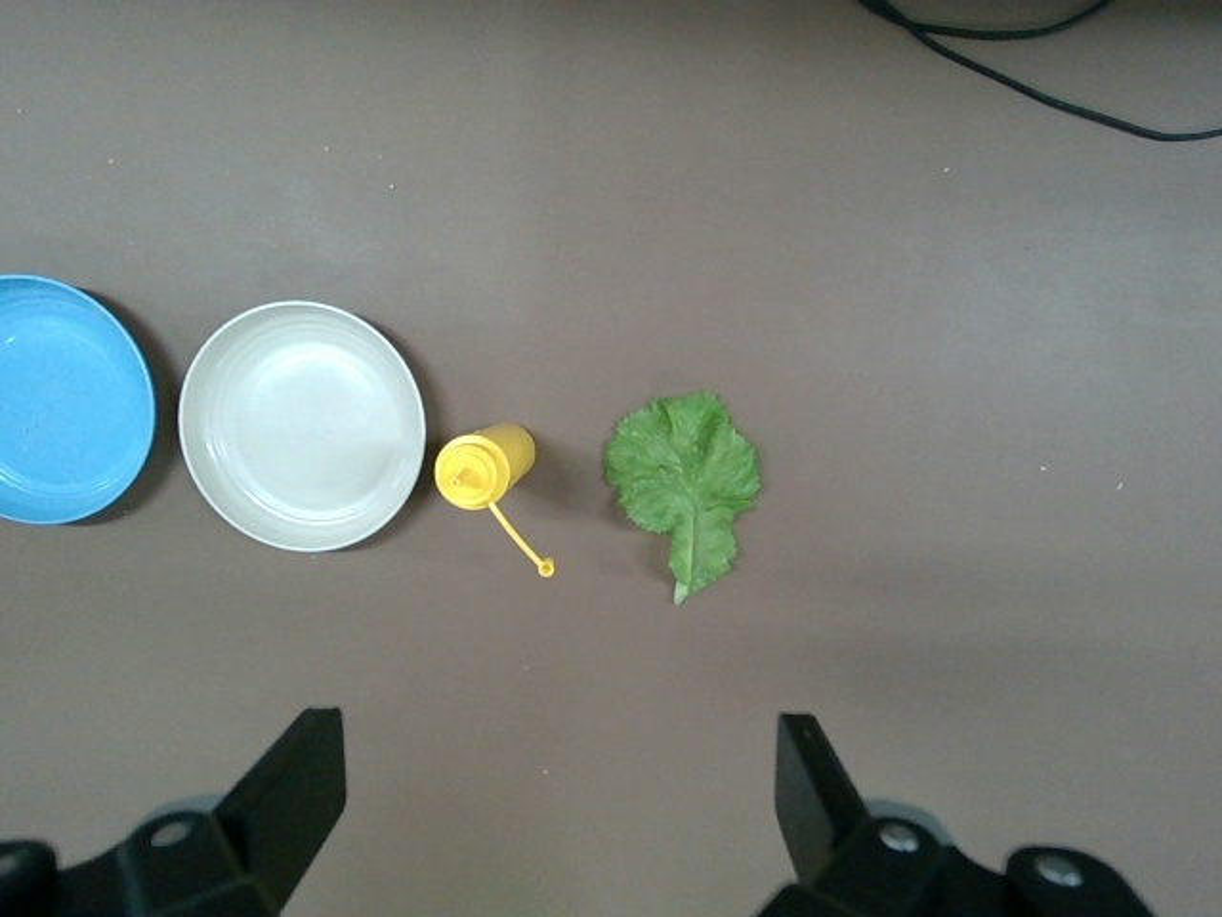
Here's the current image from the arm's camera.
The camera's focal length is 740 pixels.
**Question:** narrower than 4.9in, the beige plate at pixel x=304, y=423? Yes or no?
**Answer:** no

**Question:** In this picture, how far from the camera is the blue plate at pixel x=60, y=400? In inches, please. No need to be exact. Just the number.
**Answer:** 24

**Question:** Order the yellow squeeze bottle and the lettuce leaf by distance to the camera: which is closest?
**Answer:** yellow squeeze bottle

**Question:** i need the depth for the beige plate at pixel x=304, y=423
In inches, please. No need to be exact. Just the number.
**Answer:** 24

